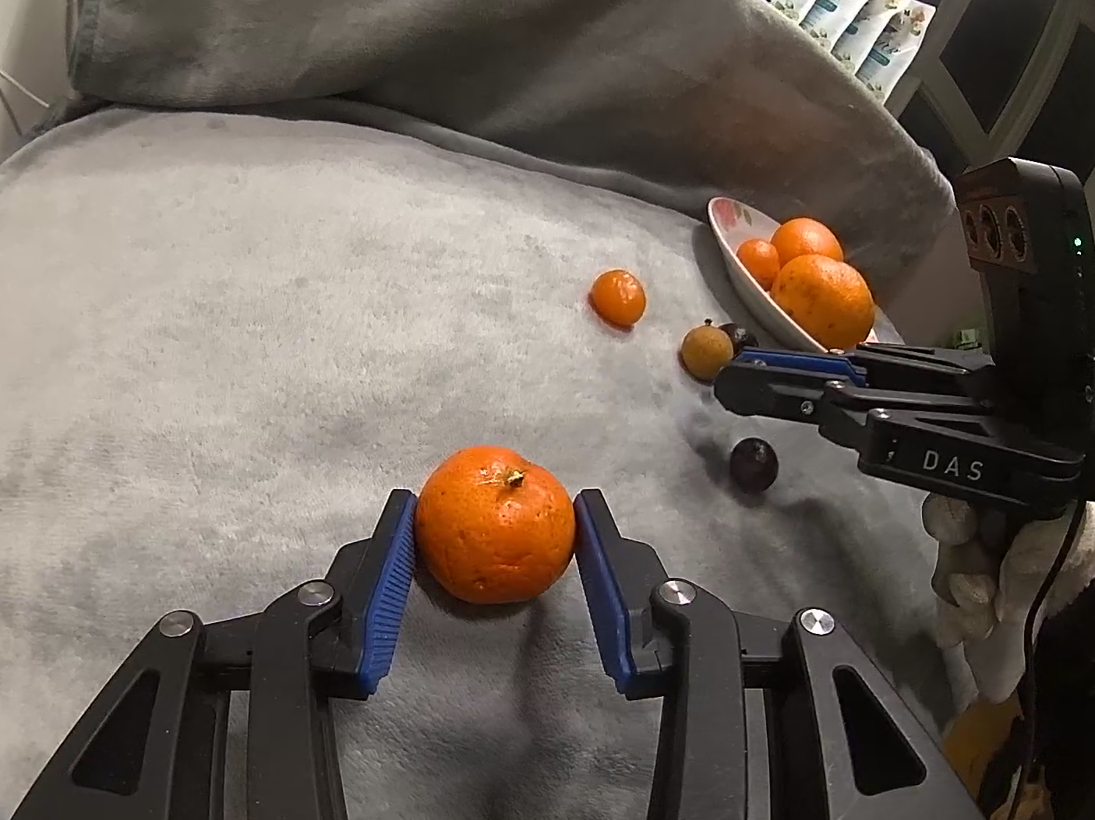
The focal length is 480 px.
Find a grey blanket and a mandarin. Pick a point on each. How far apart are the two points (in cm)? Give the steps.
Grey blanket: pixel (195, 345), depth ≈ 13.8 cm
Mandarin: pixel (496, 536), depth ≈ 9.7 cm
Gap across the image ≈ 11.1 cm
Depth gap = 13.8 - 9.7 = 4.1 cm
Straight-line distance = √(gap across the image² + depth gap²) = √(11.1² + 4.1²) = 11.8 cm
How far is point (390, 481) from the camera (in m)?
0.136
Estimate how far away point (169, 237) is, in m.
0.161
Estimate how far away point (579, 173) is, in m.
0.316
